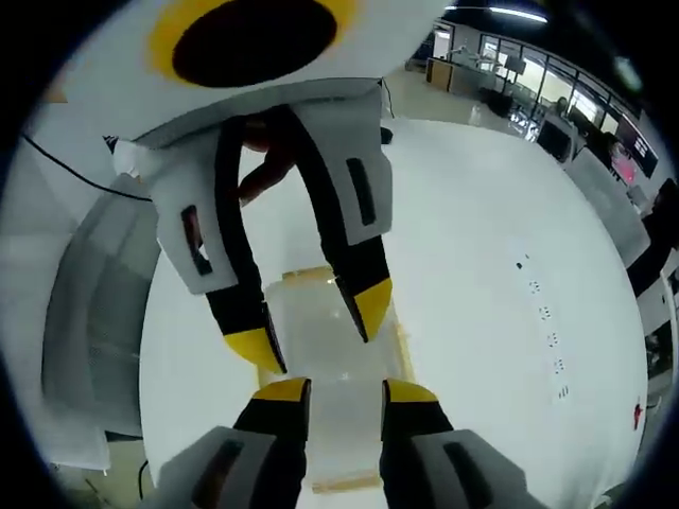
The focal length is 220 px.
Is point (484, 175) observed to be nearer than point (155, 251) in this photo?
No

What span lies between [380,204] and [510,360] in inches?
10.25

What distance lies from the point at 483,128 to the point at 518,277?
57.9cm

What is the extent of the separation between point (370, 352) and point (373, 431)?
8.5 cm

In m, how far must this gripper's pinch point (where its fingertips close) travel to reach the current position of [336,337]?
0.107

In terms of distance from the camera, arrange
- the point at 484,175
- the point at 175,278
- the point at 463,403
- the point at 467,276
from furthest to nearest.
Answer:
the point at 484,175, the point at 175,278, the point at 467,276, the point at 463,403

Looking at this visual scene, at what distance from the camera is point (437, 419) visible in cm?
6.8

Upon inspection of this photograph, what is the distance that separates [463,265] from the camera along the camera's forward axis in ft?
0.874

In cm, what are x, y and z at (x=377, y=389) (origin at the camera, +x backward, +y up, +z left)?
(-20.2, -12.0, -3.7)

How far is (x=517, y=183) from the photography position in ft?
1.182

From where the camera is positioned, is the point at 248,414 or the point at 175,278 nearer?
the point at 248,414

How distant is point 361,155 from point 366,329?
0.291ft

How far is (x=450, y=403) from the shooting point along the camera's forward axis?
0.186 metres

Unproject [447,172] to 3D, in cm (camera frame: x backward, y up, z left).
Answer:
(-36.9, 19.2, -20.7)

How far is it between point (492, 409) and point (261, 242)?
1.217ft

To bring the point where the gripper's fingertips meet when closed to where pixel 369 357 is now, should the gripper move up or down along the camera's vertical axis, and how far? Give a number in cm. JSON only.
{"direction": "down", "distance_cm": 3.5}

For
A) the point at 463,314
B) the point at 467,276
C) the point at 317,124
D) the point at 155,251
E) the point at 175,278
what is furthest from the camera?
the point at 155,251

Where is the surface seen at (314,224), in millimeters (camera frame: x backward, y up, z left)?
(-312, 66, 37)

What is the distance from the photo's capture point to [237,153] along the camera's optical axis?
0.238ft

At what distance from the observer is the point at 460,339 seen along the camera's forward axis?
8.63 inches

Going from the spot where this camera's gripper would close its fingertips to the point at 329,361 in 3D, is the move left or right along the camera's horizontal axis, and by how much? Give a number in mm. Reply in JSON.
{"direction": "left", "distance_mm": 23}

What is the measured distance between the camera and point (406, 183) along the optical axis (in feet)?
1.147

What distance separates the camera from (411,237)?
293mm

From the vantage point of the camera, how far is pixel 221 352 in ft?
0.742

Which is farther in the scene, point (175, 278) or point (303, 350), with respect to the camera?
point (175, 278)

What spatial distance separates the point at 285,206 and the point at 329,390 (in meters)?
0.271

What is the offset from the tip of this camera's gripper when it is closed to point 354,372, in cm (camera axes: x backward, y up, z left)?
(-8.5, -4.9, -0.3)
